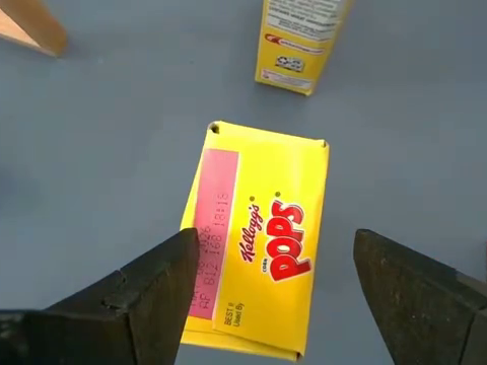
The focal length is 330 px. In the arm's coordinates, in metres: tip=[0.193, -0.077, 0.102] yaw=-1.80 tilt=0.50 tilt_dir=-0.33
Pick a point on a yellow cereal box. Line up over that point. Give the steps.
Yellow cereal box: at (252, 212)
Going straight down, the gripper lands at: (277, 243)
Error right in the image: about -0.009 m
Error up in the image: about 0.010 m
Image right, in the arm's axes = (cos(yaw), sin(yaw)) = (cos(-1.80), sin(-1.80)) = (-0.227, -0.974)
Image up, in the arm's axes = (-sin(yaw), cos(yaw)) = (0.974, -0.227)
Move = error right * image right + error up * image up = -0.009 * (-0.227, -0.974) + 0.010 * (0.974, -0.227) = (0.012, 0.006) m
New position = tip + move = (0.193, -0.077) + (0.012, 0.006) = (0.205, -0.071) m
Length of the move = sqrt(0.012^2 + 0.006^2) = 0.013 m
Already lined up (within 0.02 m)? 0.013 < 0.02, so yes
